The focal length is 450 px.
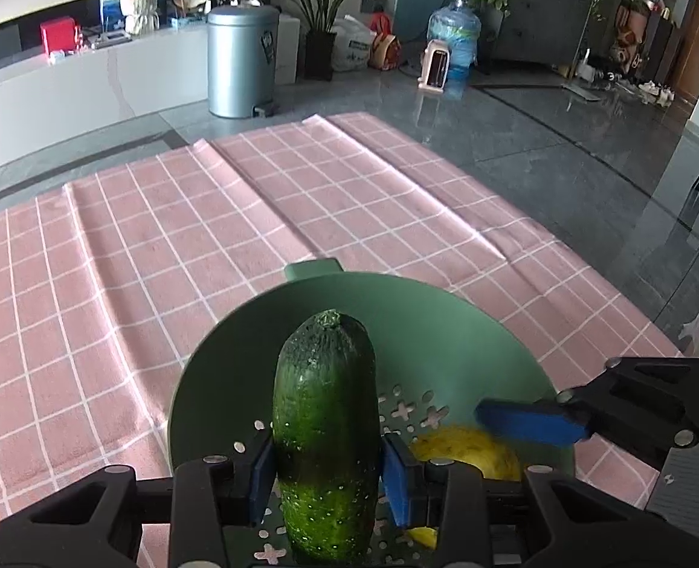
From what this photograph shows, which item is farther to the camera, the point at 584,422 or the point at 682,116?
the point at 682,116

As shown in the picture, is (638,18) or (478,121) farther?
(638,18)

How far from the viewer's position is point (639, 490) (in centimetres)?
26.1

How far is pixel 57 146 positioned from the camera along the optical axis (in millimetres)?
1300

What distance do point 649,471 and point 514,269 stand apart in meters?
0.23

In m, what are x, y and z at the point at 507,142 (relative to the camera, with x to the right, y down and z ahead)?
(0.645, -0.589, 1.711)

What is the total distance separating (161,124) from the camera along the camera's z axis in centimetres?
144.6

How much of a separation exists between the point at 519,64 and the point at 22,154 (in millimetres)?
3086

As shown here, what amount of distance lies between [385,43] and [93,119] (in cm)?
141.7

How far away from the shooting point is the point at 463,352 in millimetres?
266

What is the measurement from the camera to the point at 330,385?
0.13 meters

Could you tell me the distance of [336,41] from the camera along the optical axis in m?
1.88

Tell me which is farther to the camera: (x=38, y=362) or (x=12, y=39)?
(x=12, y=39)

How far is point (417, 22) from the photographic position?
2287mm

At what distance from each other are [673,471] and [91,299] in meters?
0.38

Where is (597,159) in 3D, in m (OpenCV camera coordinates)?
(1.168, -0.617, 1.847)

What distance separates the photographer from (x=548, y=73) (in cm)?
297.9

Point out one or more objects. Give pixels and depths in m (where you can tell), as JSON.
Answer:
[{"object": "dark green cucumber", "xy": [325, 415], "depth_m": 0.125}, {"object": "yellow fruit", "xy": [476, 451]}, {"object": "grey bin", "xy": [243, 60], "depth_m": 1.370}, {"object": "green colander", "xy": [391, 293], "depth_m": 0.267}, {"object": "grey floor", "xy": [542, 136], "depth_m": 1.872}]
